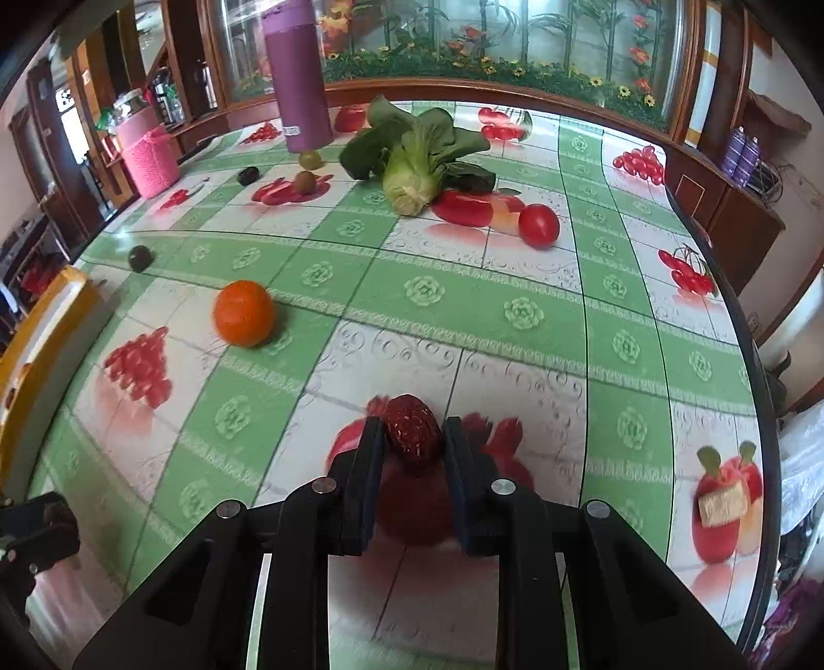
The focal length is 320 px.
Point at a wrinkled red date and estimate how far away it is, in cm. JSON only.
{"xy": [413, 431], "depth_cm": 11.6}
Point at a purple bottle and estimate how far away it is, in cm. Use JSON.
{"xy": [296, 107], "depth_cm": 28.4}
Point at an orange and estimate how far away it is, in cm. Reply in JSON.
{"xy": [244, 308], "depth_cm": 14.1}
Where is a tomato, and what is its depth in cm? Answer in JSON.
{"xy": [539, 227], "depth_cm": 18.8}
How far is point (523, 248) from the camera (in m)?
0.202
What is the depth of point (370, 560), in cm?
10.2
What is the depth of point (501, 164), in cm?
28.6
